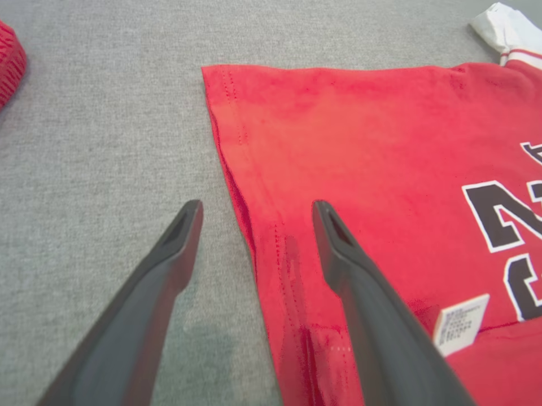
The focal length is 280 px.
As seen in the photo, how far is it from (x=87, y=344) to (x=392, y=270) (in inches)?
5.57

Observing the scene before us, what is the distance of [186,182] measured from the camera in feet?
0.48

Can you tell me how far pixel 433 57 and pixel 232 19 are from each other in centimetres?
17.6

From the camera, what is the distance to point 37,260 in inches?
4.56

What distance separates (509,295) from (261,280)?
5.78 inches

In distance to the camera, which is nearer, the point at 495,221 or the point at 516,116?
the point at 495,221

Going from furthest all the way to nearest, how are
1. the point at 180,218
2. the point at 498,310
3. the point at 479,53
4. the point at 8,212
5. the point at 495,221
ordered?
1. the point at 479,53
2. the point at 495,221
3. the point at 498,310
4. the point at 8,212
5. the point at 180,218

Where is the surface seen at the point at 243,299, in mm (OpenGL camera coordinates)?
(-14, -46, -132)

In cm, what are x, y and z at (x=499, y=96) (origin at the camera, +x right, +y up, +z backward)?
(18.6, 8.8, -22.9)

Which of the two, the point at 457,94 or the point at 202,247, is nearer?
the point at 202,247

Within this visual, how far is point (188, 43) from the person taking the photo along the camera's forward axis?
0.610ft

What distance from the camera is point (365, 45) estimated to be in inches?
8.95

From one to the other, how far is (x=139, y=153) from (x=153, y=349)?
110mm

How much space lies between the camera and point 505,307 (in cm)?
16.2

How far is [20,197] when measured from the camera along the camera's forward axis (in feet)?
0.40

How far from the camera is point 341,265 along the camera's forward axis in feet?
0.27

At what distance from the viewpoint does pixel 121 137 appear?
0.480 ft

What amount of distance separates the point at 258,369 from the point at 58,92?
18.7cm

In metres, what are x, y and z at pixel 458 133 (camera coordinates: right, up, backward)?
(0.136, 0.051, -0.205)

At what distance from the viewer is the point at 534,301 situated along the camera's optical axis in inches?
6.65

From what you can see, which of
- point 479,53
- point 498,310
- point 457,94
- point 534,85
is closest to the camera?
point 498,310

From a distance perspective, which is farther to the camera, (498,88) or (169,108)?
(498,88)

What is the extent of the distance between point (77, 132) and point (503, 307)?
0.26m
